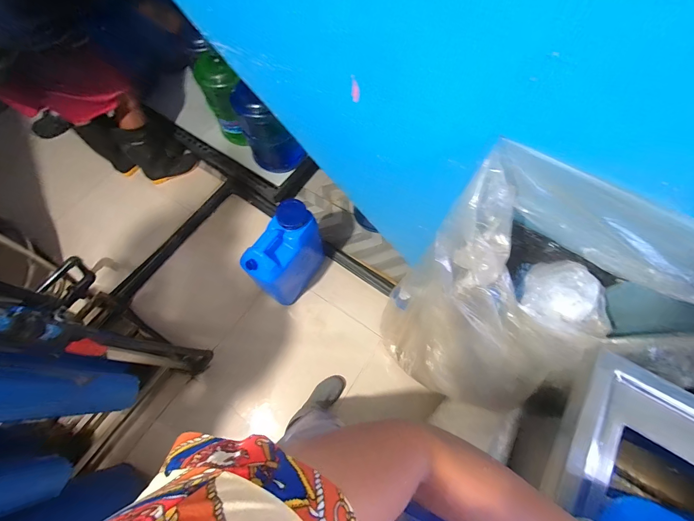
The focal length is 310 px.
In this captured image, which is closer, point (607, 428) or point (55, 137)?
point (607, 428)

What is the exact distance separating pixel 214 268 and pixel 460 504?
1.595m

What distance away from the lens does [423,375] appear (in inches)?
37.69

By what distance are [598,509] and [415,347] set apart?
1.774 ft

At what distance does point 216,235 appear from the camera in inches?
65.51

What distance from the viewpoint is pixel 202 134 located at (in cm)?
183.9

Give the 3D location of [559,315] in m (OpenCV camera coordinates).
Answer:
(0.451, 0.117, 0.658)

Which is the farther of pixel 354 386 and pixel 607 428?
pixel 354 386

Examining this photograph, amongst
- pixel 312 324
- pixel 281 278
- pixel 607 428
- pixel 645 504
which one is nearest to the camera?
pixel 645 504

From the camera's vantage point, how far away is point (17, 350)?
1.870 feet

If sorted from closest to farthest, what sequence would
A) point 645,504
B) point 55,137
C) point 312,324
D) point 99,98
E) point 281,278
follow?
point 645,504 → point 281,278 → point 312,324 → point 99,98 → point 55,137

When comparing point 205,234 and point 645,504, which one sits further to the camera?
point 205,234

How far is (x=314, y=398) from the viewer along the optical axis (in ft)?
4.168

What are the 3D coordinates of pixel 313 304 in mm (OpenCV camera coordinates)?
(-158, 214, 1483)

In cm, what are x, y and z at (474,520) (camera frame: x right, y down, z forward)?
(12.0, 24.6, 29.3)

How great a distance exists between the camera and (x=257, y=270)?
1.131 m

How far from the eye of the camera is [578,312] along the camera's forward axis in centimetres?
62.6

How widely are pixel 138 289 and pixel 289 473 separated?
1.679 metres

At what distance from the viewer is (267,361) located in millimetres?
1450

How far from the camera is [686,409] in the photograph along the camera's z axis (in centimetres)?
47.8

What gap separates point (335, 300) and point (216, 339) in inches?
23.01

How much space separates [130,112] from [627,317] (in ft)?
6.440

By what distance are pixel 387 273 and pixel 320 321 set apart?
40.6 cm
